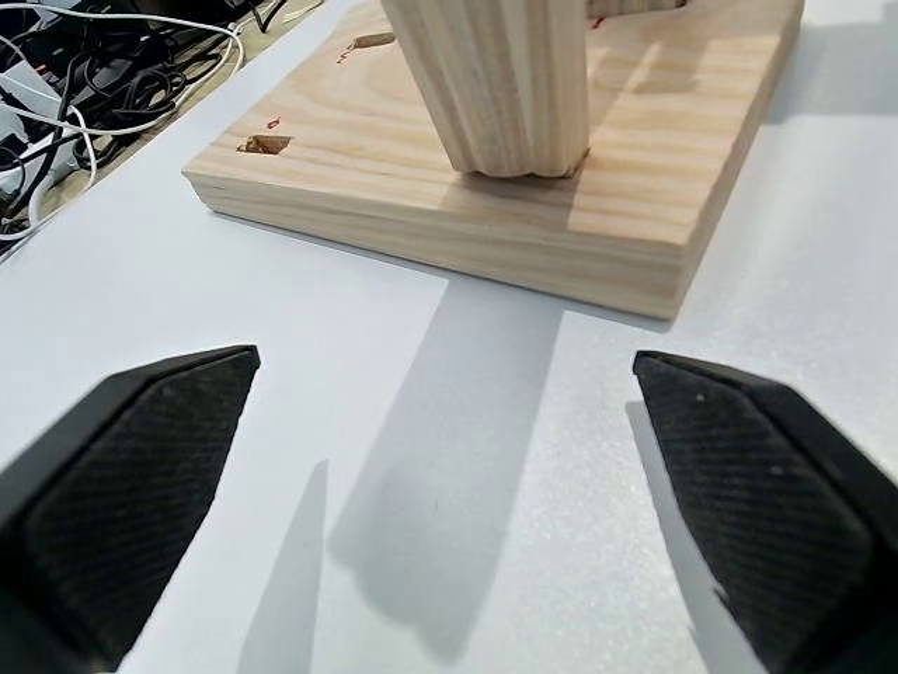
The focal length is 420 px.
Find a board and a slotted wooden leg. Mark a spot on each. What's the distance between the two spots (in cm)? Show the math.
Board: pixel (615, 235), depth ~ 10.5 cm
Slotted wooden leg: pixel (497, 66), depth ~ 10.1 cm
Offset across the image ~ 4.9 cm
Depth offset = 10.5 - 10.1 = 0.4 cm
Distance = sqrt(offset across the image**2 + depth offset**2) = sqrt(4.9**2 + 0.4**2) = 4.9 cm
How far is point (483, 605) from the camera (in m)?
0.092
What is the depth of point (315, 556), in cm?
11.1
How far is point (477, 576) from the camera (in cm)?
9.6
